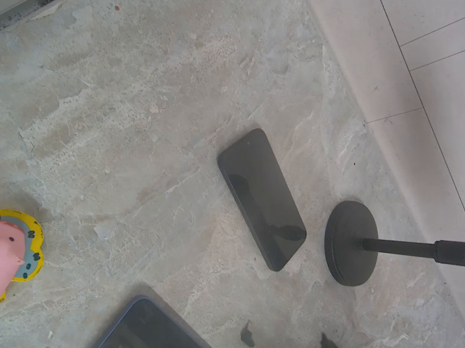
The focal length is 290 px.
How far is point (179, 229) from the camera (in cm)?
27.0
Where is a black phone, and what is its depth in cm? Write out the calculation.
Pixel: (248, 163)
Edges: (237, 140), (293, 255)
Size in pixels = √((293 − 237)² + (255 − 140)²) = 128 px
Physical size ≈ 14.2 cm
Distance from the camera = focal length × physical size ÷ size in pixels = 290 × 14.2 ÷ 128 = 32.2 cm
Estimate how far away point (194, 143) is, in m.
0.28
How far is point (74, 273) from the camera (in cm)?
22.0
